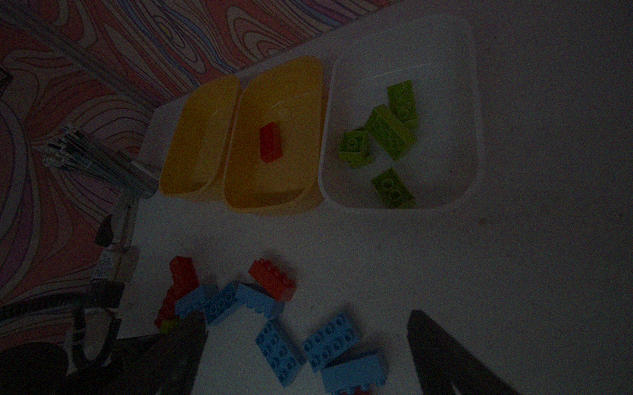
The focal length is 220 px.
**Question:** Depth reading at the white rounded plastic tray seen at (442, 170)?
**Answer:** 269 millimeters

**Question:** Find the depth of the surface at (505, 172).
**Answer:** 243 millimeters

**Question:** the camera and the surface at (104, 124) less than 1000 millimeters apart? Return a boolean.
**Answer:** true

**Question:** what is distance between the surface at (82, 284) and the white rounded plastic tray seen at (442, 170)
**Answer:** 845 millimeters

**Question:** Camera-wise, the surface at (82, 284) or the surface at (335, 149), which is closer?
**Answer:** the surface at (335, 149)

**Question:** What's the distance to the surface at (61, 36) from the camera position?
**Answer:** 565 millimeters

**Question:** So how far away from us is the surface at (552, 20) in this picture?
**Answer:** 273 millimeters

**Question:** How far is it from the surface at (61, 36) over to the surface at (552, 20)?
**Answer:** 986 millimeters

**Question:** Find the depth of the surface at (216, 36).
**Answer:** 530 millimeters

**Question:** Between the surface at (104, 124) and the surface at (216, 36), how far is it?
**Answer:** 420 millimeters

